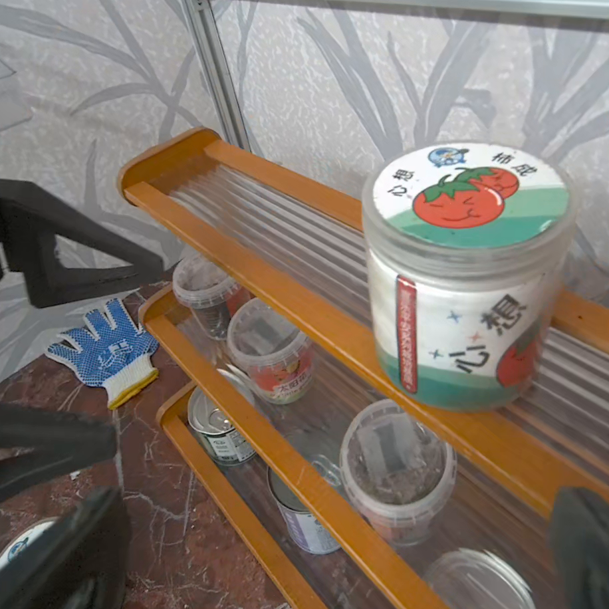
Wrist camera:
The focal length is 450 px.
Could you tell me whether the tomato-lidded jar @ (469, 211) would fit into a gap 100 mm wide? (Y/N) Y.
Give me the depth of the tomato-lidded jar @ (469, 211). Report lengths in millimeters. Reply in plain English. The tomato-lidded jar @ (469, 211) appears at a camera distance of 171 mm.
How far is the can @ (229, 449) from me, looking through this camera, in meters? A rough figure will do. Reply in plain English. Looking through the camera, the can @ (229, 449) is about 0.48 m away.
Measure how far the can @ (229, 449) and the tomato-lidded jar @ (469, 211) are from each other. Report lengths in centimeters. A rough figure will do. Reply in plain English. As the crow flies, the can @ (229, 449) to the tomato-lidded jar @ (469, 211) is 41 cm.
